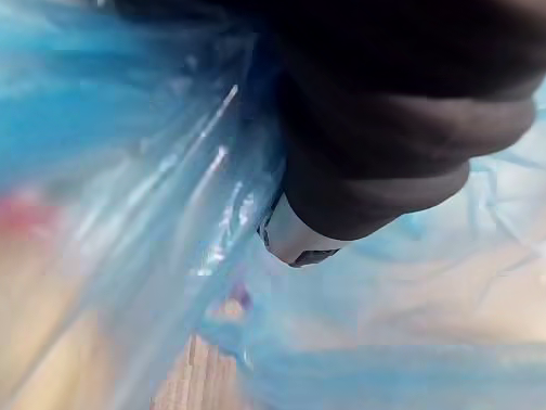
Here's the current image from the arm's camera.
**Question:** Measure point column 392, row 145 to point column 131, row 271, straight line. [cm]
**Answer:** I'd say 12.4 cm.

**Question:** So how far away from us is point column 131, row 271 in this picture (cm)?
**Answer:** It's 15.2 cm away.

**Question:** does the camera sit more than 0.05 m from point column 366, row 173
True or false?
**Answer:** True.

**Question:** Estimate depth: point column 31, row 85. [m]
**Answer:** It's about 0.138 m away.

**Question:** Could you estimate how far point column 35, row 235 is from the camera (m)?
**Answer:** The camera is 0.150 m from point column 35, row 235.

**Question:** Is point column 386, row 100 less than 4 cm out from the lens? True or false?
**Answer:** False.

